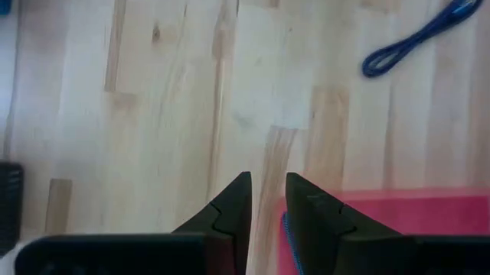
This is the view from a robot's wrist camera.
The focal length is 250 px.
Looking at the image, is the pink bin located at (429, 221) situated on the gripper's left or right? right
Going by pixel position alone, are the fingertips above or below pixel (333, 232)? Above
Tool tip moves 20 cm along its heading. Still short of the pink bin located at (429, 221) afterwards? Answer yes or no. No
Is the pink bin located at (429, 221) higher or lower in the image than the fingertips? Lower
